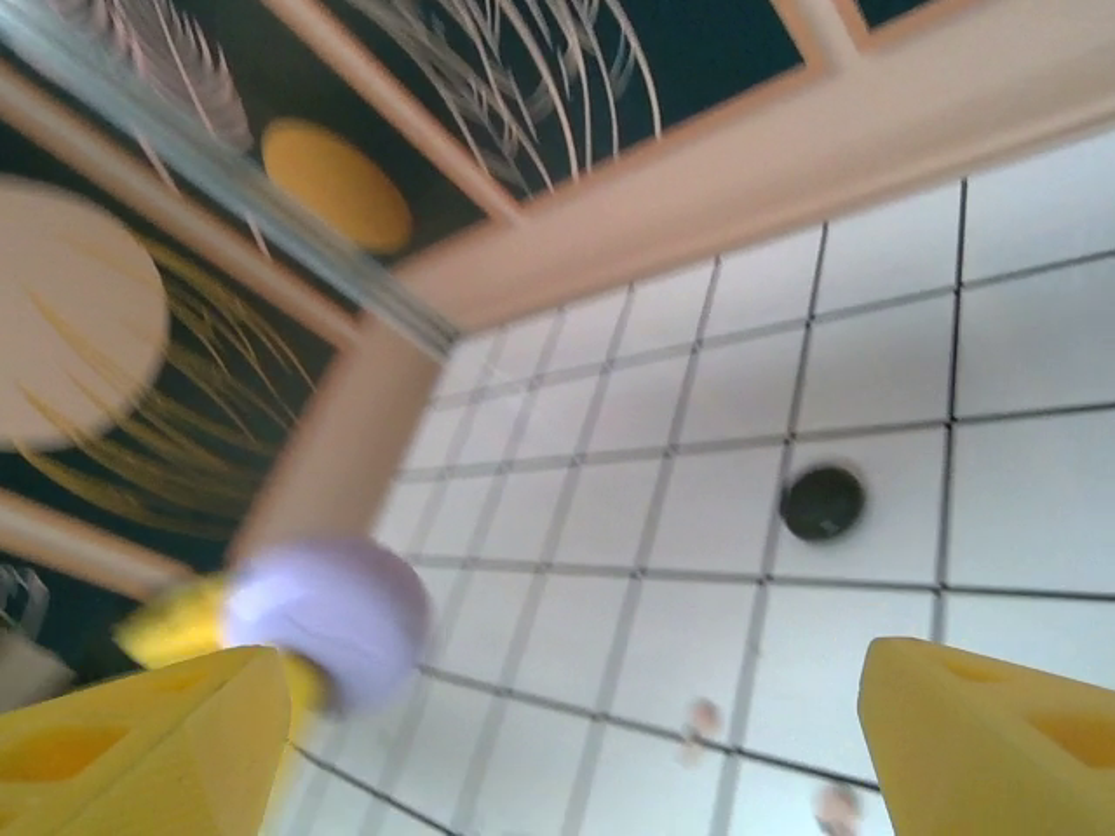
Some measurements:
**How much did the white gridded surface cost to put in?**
Can't tell from the photo.

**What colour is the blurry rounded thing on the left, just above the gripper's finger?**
It is pale purple, like lavender.

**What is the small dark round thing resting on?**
It is on the white surface marked with a grid of dark lines.

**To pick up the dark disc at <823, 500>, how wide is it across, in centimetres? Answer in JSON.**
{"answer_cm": 5.1}

